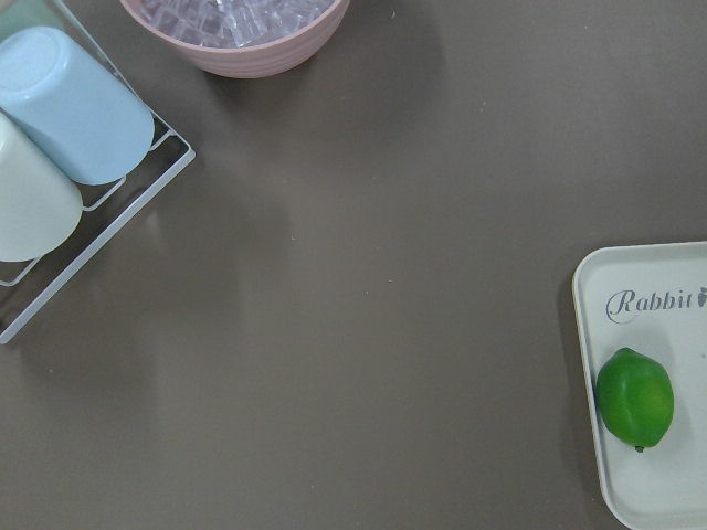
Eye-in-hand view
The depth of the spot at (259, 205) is 44.2 cm.
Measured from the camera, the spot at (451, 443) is 40.5 cm away.
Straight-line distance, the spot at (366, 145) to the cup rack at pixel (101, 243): 24.1 cm.
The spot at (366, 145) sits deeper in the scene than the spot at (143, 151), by 9.5 cm.
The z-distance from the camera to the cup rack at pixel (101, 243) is 43.2 cm.
